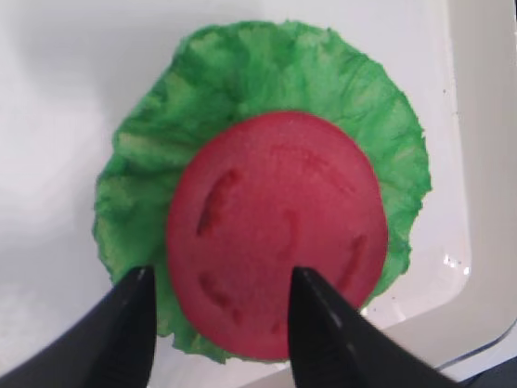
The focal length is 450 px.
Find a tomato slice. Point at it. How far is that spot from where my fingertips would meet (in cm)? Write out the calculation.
Where the fingertips would meet: pixel (224, 284), depth: about 12.1 cm
Tomato slice: pixel (278, 196), depth: about 14.6 cm
Ahead = object depth - fingertip depth = 14.6 - 12.1 = 2.5 cm
Right of the fingertips: about 1.8 cm
Down from the fingertips: about -2.3 cm
Distance = sqrt(ahead^2 + right^2 + down^2) = sqrt(2.5^2 + 1.8^2 + (-2.3)^2) = 3.8 cm
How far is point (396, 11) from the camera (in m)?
0.179
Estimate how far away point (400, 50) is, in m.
0.183
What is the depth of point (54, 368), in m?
0.072
